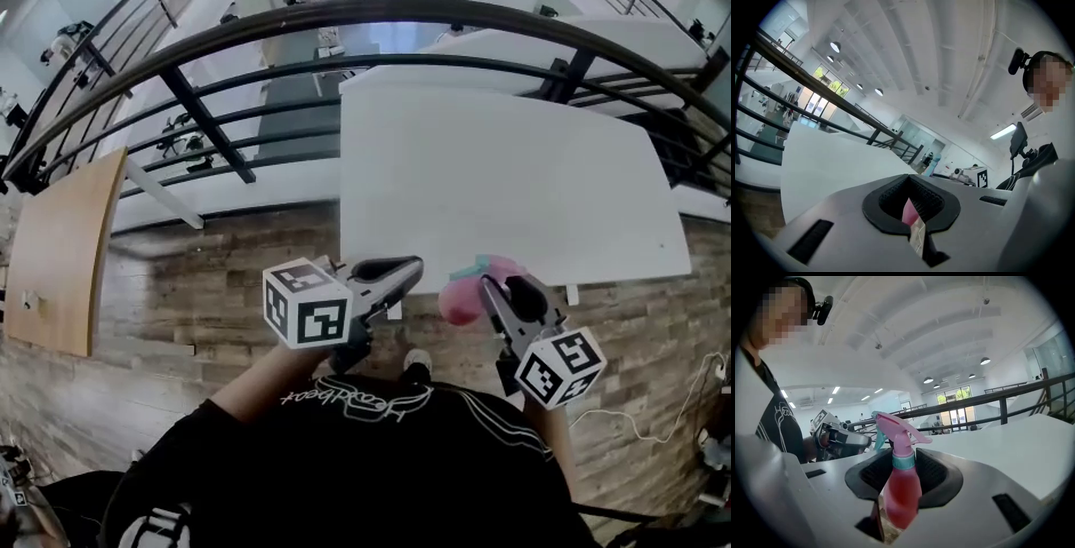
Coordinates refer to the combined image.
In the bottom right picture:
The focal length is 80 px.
- What's the distance from my viewpoint to point (934,422)? Report lengths in m. Round it. Reply in plain English.
- Estimated at 8.4 meters.
- Checking: how far is point (899,384) from point (865,377)? Report lengths in m. Round it. Reply in plain English.
- Estimated: 2.4 meters.
- I wonder if point (858,378) is further away from the camera than point (963,352). Write 1 for yes and 0 for no.
- 0
- Let me know whether point (865,377) is farther from the camera than 7 meters. Write 1 for yes and 0 for no.
- 0
- I'm trying to tell which is farther from the camera, point (899,384) or point (965,388). Reply in plain English.
- That would be point (965,388).
- depth of point (939,409)
Report lengths in m. Round it. Reply in plain English.
- 0.8 meters from the camera.
- I need the actual distance from point (939,409) to point (934,422), not the on-screen one. Report lengths in m. Round it. Reply in plain English.
- I get 8.2 meters.
